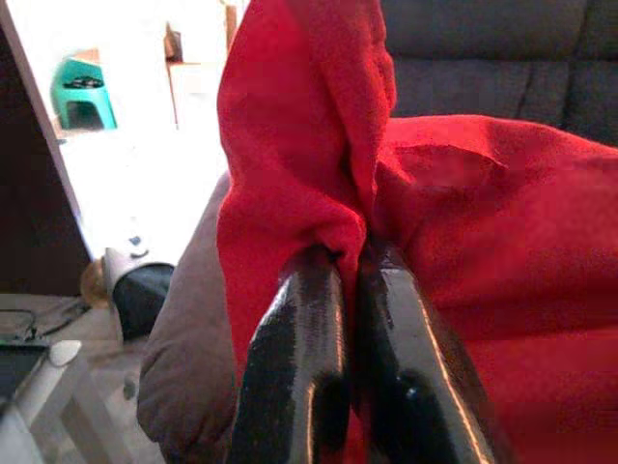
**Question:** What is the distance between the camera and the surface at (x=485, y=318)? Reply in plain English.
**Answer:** Approximately 9.9 cm.

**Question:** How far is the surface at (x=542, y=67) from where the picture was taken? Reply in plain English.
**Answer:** Estimated at 81.5 cm.

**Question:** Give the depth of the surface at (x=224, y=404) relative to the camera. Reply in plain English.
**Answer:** It's about 32.1 cm away.

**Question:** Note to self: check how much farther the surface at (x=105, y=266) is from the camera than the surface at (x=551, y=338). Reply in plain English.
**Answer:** The surface at (x=105, y=266) is 91.2 cm farther back.

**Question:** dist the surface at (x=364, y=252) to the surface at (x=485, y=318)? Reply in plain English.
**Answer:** It comes to 3.9 cm.

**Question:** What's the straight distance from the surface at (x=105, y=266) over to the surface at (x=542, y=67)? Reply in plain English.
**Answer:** About 112.6 cm.

